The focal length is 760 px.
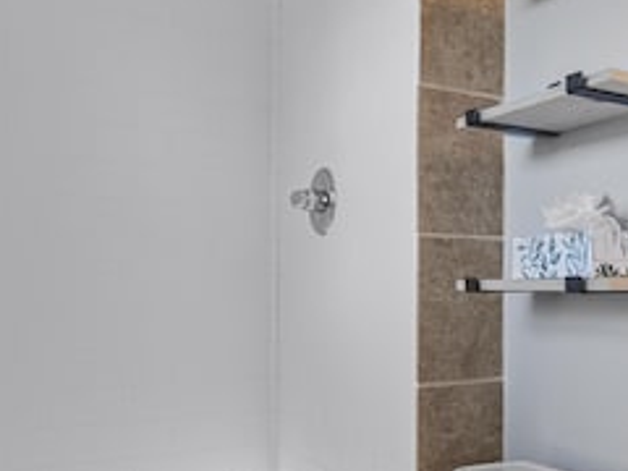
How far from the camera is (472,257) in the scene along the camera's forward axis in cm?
165

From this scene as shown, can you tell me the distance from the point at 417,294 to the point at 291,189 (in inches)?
34.0

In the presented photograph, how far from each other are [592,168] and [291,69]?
1.20 meters

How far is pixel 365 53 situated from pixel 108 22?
854 millimetres

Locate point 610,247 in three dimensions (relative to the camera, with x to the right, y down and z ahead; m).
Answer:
(0.51, 0.02, 1.25)

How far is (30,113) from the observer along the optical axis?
7.59ft

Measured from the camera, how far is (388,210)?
5.69 ft

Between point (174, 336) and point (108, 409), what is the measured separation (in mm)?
267

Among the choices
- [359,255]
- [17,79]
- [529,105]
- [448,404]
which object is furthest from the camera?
[17,79]

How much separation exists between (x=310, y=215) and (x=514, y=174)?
0.69 meters

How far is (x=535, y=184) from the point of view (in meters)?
1.58

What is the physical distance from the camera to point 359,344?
1857mm

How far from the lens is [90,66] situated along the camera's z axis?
2369mm

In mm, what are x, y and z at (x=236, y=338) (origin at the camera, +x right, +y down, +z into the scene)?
(-217, 326, 2465)

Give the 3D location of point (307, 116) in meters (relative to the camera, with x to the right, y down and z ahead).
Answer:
(0.00, -0.33, 2.26)

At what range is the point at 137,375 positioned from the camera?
2360mm

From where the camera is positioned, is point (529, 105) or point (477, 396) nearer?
point (529, 105)

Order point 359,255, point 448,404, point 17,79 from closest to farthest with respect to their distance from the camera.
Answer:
1. point 448,404
2. point 359,255
3. point 17,79

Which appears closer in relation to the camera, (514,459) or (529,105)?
(529,105)

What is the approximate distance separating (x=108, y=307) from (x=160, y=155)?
46cm

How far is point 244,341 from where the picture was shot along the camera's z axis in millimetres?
2473

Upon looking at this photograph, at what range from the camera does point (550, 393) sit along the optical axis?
4.88ft

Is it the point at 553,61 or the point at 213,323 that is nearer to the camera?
the point at 553,61
